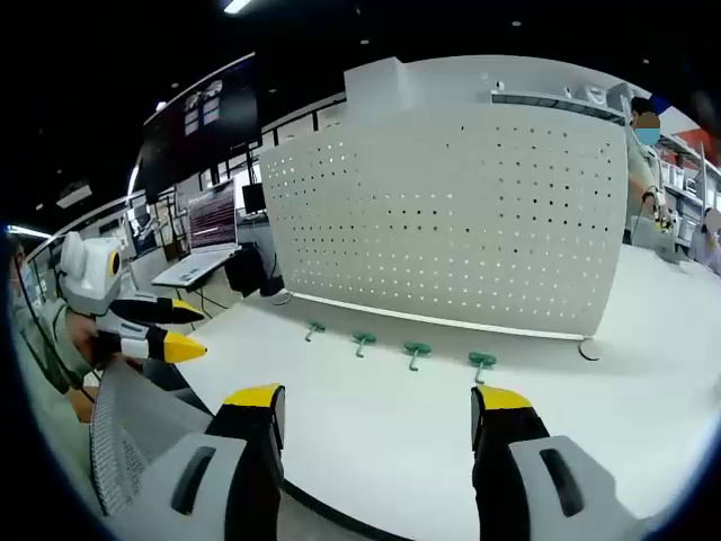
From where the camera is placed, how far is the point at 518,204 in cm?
28.3

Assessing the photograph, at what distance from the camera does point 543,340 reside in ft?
1.07

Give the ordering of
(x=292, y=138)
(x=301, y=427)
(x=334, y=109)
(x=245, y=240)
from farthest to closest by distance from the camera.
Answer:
1. (x=292, y=138)
2. (x=334, y=109)
3. (x=245, y=240)
4. (x=301, y=427)

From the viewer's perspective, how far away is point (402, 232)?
387 millimetres

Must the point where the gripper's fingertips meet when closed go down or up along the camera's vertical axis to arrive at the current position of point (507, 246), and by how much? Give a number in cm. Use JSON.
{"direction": "up", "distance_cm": 10.1}

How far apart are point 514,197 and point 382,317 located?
32.4 cm

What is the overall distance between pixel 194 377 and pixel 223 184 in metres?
0.65

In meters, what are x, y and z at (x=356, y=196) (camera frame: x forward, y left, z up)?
(0.397, 0.031, 0.140)

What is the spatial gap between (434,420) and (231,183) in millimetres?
851

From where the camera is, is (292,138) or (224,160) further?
(292,138)

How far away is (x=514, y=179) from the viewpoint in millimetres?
271

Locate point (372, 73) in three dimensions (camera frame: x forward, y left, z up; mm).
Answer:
(2124, 30, 2480)

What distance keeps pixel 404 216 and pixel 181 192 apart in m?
5.21

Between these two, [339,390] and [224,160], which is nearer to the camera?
[339,390]

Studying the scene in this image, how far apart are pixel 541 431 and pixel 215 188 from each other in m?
0.97

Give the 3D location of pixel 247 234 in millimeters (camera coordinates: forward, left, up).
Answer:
(2493, 1498, 496)

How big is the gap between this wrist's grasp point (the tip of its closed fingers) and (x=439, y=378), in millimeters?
218

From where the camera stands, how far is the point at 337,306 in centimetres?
53.0

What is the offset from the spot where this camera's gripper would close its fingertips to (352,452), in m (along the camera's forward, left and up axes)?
(0.089, 0.037, -0.144)

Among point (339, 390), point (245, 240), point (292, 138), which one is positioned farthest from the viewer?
point (292, 138)

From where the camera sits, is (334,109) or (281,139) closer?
(334,109)

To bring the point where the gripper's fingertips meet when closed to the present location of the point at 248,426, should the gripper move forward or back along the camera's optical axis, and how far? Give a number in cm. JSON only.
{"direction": "back", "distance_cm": 6.4}

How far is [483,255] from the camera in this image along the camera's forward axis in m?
0.34

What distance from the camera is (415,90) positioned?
217.6 centimetres

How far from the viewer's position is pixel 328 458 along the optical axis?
0.21m

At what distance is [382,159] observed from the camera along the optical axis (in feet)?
1.14

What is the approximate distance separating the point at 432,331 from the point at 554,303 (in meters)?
0.22
